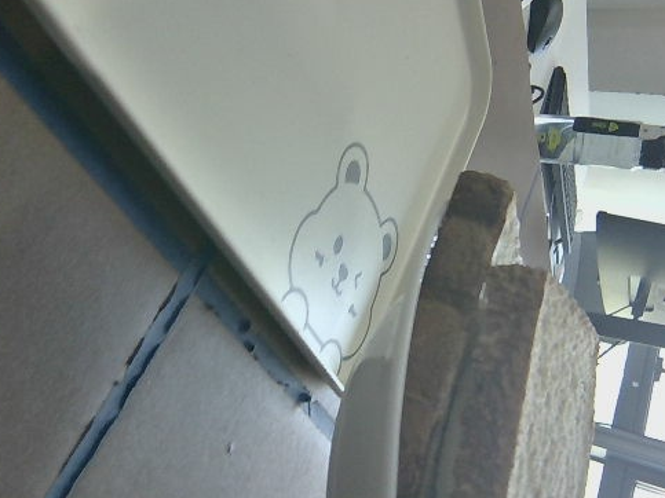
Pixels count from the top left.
the point at (377, 289) distance to camera (mm): 380
the point at (256, 303) range from camera (mm): 278
closest between the point at (55, 158) and the point at (112, 406): point at (55, 158)
the point at (293, 421) z-depth (mm): 323
real distance the point at (141, 124) to the point at (377, 289) (mm): 211
the point at (141, 124) depth value (mm): 199
lens-to-point at (54, 24) distance (mm): 171
the point at (112, 406) / the point at (54, 24) distance (mm): 122
